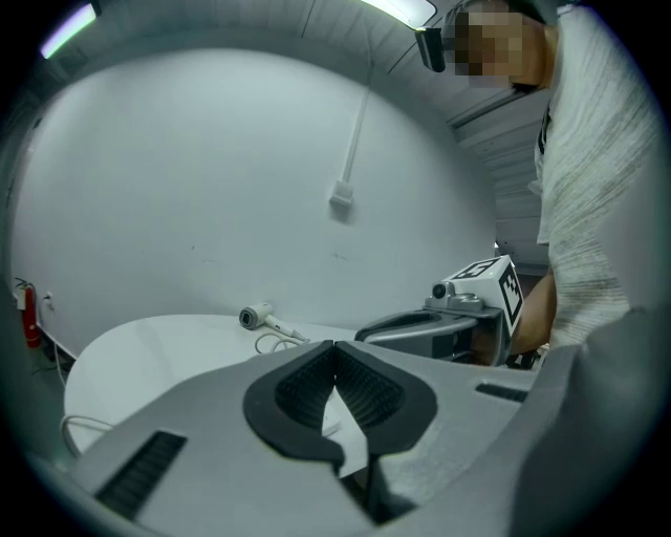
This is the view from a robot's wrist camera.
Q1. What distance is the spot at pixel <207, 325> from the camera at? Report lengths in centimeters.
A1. Roughly 39.6 cm from the viewpoint.

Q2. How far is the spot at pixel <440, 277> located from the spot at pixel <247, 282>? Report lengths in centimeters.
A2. 115.5 cm or so.

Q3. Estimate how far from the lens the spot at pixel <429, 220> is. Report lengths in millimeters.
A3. That's 899 mm.

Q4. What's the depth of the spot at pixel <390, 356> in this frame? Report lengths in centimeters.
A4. The depth is 8.1 cm.

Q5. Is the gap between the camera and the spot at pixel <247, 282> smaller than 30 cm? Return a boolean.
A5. false

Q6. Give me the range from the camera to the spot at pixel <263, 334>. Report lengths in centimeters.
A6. Roughly 46.2 cm from the viewpoint.

